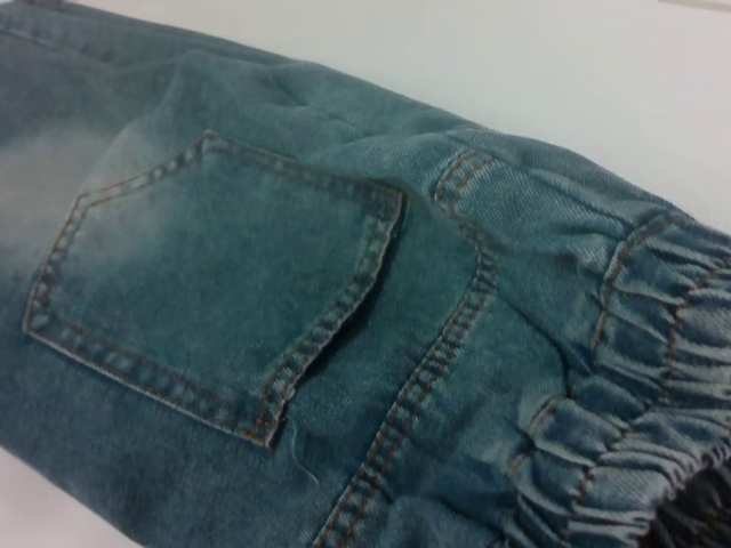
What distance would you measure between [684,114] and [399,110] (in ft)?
0.380

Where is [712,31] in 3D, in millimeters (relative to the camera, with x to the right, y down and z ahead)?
(145, -105, 299)

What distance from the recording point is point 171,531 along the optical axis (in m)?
0.245

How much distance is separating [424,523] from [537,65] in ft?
0.681

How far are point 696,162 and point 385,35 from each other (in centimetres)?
16.5

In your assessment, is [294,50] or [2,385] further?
[294,50]

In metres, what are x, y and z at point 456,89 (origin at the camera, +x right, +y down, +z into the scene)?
(0.039, -0.086, 0.322)

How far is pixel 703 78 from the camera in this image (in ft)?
0.947

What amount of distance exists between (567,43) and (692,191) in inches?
3.81

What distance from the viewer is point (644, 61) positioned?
301 mm

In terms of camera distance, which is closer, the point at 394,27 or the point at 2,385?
the point at 2,385

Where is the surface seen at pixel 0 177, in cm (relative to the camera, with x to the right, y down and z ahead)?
(-17.5, -4.6, 32.9)

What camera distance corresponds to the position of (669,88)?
0.951ft

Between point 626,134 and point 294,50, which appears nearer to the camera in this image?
point 626,134

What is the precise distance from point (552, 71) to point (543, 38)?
0.071 ft

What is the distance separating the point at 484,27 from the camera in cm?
33.7

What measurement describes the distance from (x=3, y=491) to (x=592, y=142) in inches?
11.01

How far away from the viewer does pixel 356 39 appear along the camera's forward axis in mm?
358

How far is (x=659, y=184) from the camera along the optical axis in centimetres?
26.9

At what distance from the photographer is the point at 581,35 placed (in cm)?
31.8

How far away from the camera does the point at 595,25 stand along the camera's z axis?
0.319m
